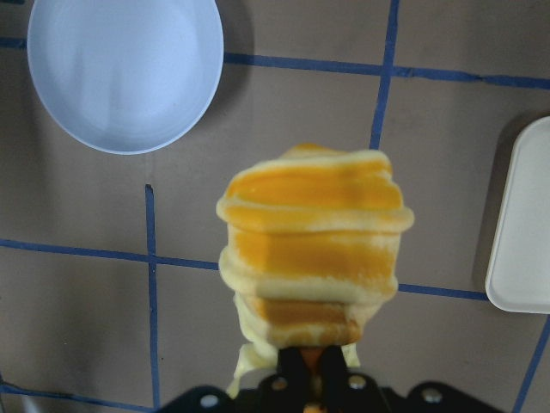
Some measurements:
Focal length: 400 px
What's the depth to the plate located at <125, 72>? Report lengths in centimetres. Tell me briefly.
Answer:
The plate located at <125, 72> sits 41.9 centimetres from the camera.
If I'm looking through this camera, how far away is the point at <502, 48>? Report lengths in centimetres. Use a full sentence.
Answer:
The point at <502, 48> appears at a camera distance of 38.0 centimetres.
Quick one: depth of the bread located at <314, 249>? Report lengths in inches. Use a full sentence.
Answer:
From the viewpoint of this photo, the bread located at <314, 249> is 5.9 inches away.
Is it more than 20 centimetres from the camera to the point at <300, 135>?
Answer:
yes
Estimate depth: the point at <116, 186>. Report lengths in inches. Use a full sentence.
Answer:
Looking through the camera, the point at <116, 186> is about 18.3 inches away.
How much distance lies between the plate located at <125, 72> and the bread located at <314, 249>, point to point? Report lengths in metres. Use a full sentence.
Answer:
The bread located at <314, 249> lies at a distance from the plate located at <125, 72> of about 0.355 metres.
